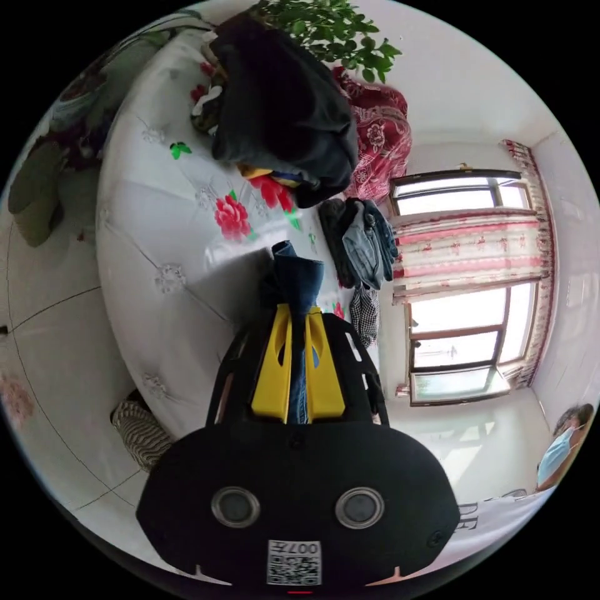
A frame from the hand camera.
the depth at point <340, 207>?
About 71.4 cm.
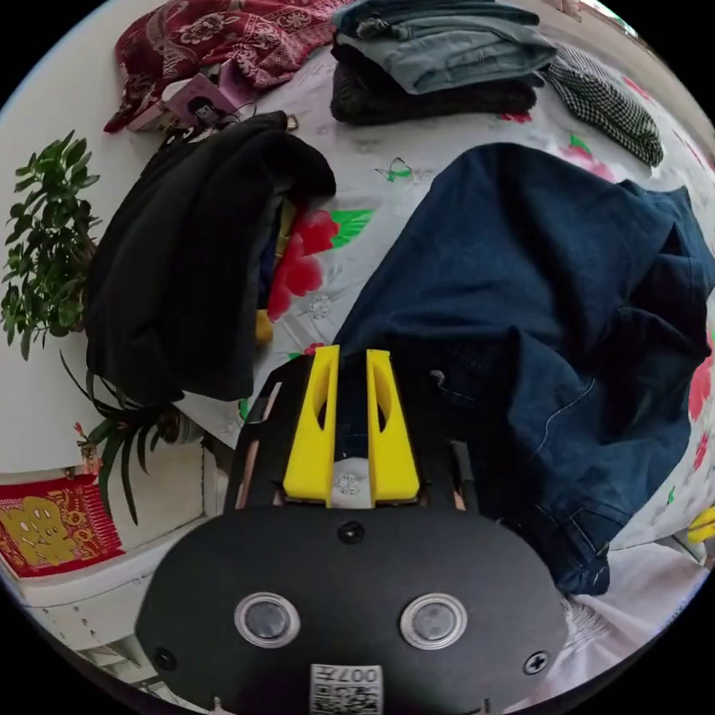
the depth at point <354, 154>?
About 34.0 cm.
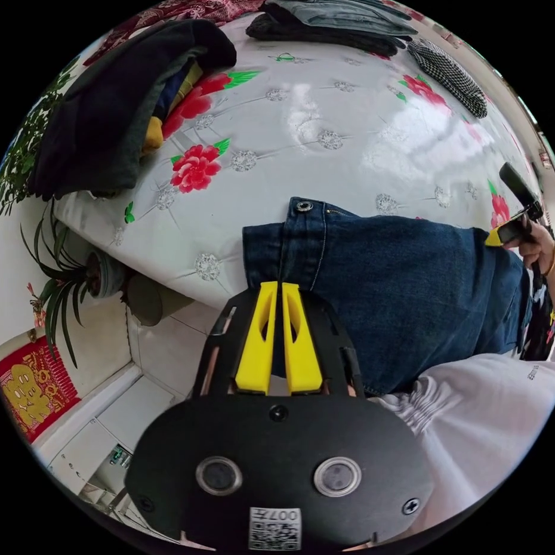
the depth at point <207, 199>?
About 21.8 cm.
